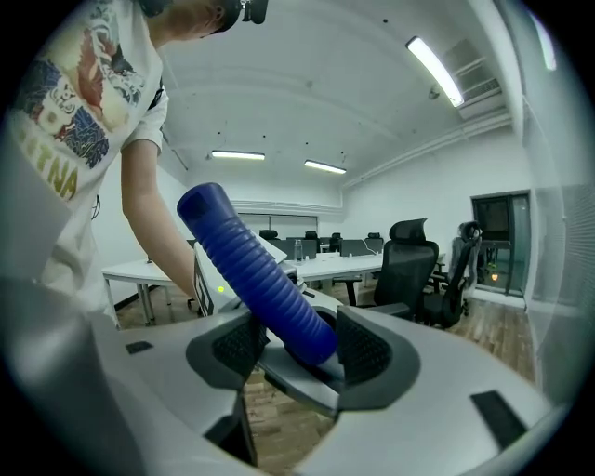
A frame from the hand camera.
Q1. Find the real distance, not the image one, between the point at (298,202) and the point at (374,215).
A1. Best guess: 2403 millimeters.

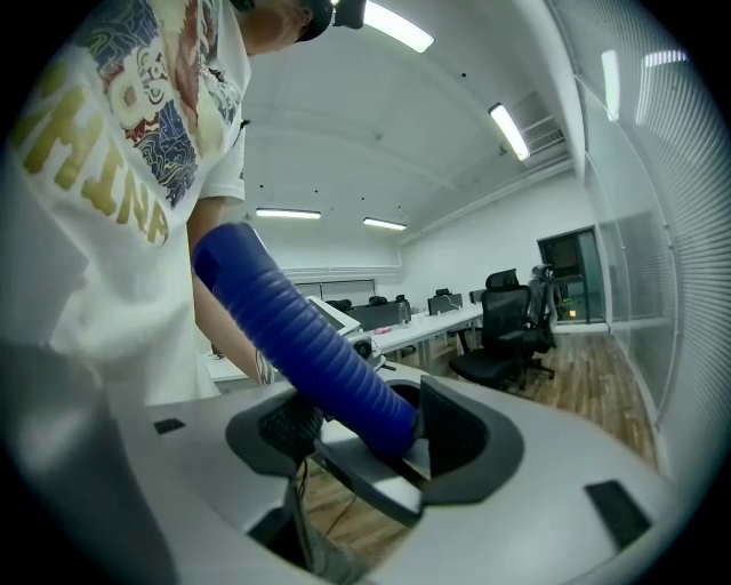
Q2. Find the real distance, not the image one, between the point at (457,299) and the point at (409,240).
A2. Best guess: 3151 millimeters.

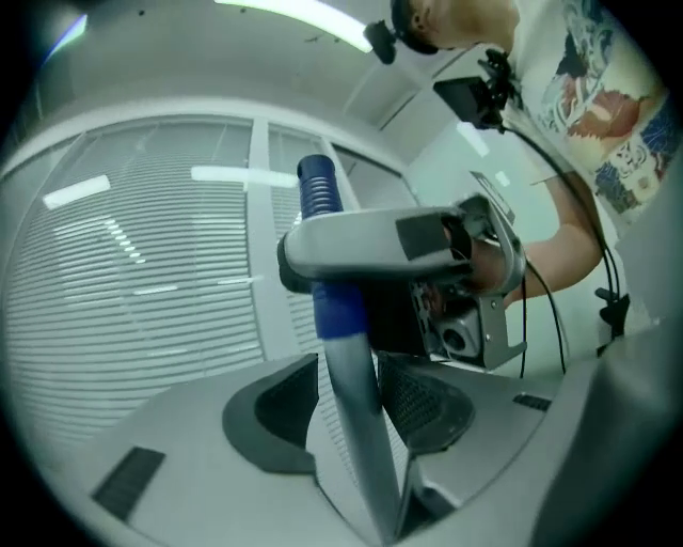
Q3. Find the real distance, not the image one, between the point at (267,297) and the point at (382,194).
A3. Best guess: 1900 millimeters.

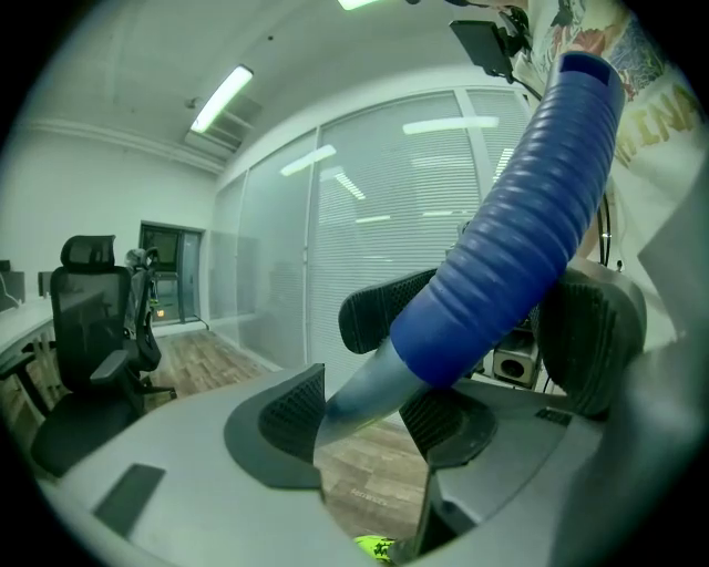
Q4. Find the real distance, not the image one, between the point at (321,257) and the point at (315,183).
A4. Best guess: 629 millimeters.

